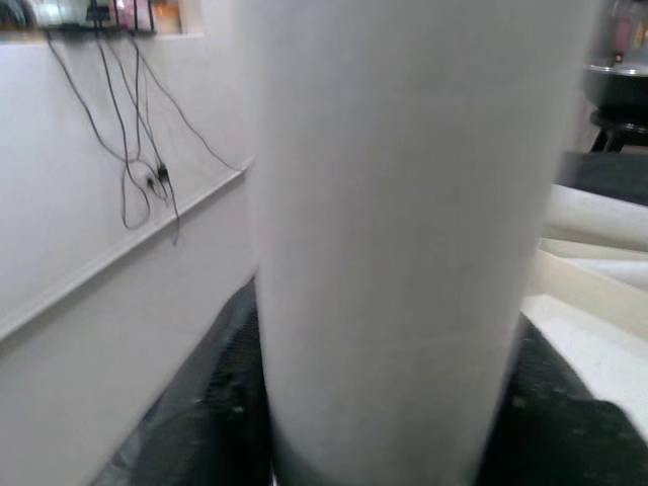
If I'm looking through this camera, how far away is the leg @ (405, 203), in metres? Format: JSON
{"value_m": 0.062}

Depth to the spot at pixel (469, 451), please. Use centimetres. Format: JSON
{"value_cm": 6.1}

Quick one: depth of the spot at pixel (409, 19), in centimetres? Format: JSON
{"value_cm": 5.4}

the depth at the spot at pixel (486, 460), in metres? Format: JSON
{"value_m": 0.062}

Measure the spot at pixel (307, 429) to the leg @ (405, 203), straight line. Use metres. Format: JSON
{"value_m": 0.036}

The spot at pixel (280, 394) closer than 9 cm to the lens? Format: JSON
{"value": true}

